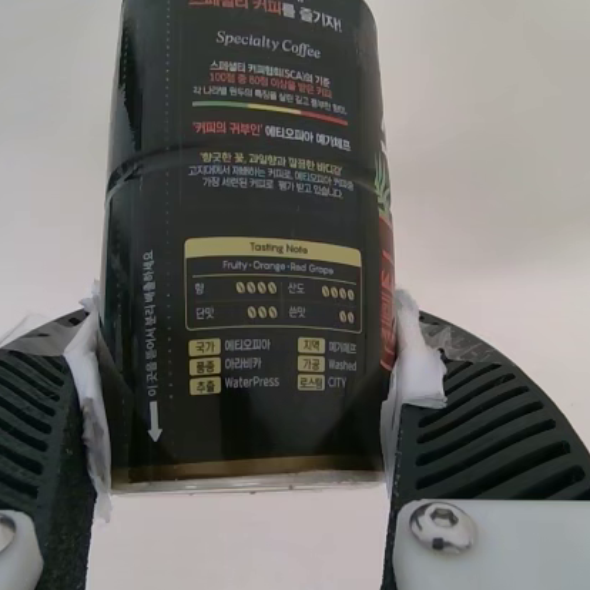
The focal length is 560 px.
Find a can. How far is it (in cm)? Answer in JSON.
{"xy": [248, 345], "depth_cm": 9.3}
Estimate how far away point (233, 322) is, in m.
0.093
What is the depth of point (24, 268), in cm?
33.8
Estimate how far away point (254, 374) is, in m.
0.092
